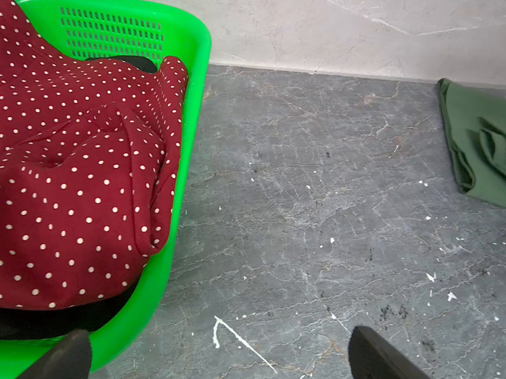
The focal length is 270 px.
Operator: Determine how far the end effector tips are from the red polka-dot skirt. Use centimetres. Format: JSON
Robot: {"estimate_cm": 24}
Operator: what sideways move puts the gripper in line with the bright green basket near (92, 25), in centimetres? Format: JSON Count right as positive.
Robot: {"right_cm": -17}
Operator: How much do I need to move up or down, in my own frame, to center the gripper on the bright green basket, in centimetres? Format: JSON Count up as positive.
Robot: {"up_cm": 12}
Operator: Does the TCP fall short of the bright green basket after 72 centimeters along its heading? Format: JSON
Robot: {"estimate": false}
